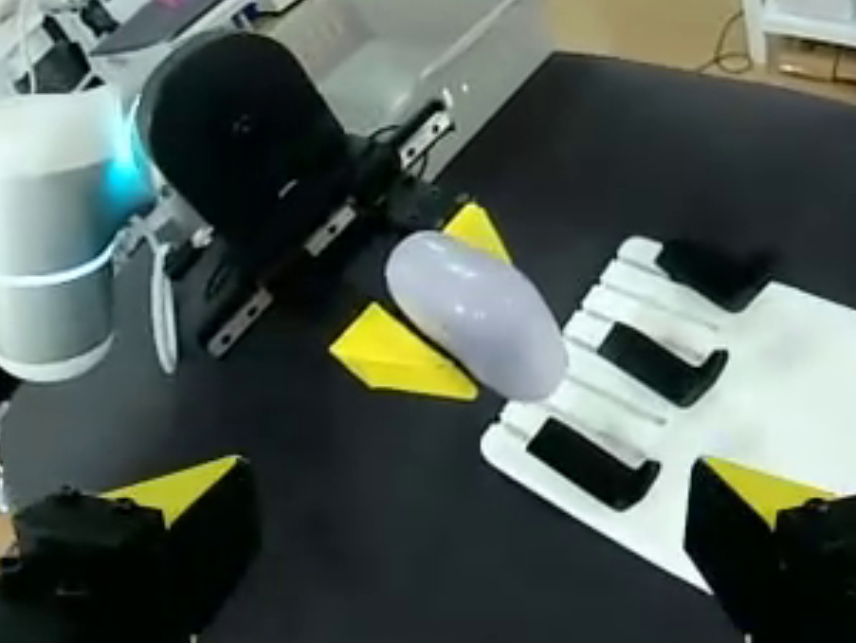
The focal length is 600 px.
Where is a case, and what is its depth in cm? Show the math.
Location: (476, 314)
Edge pixels: (398, 242), (559, 378)
Span in the image = √((559 - 398)² + (378 - 242)²) = 211 px
True span ≈ 5.5 cm
Depth = focal length × true span / span in the image = 600 × 5.5 / 211 = 15.6 cm
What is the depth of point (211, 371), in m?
0.42
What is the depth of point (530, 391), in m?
0.16
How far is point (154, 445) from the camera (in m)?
0.39
